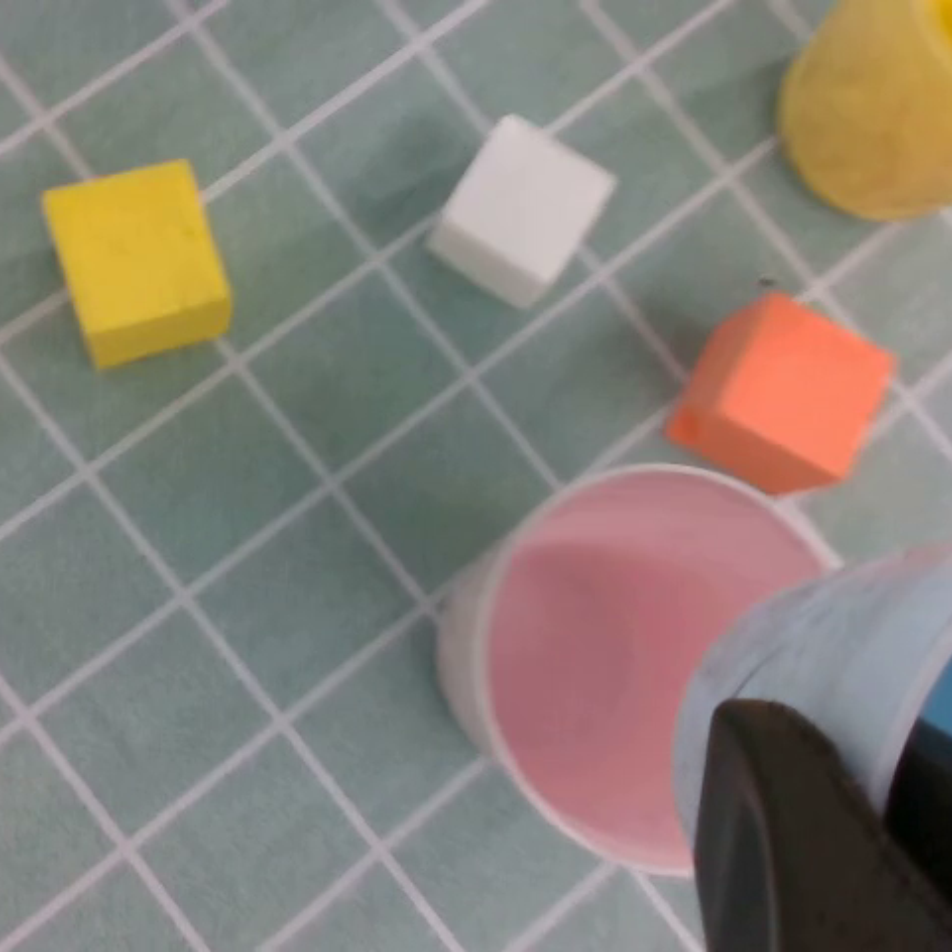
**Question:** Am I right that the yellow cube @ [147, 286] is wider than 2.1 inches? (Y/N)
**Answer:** N

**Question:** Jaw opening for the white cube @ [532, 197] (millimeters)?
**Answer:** 35 millimeters

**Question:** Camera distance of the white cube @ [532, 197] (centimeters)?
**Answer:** 31.6 centimeters

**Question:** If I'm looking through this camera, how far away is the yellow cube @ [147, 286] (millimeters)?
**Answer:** 291 millimeters

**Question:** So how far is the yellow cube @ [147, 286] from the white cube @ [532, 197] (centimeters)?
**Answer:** 10.3 centimeters

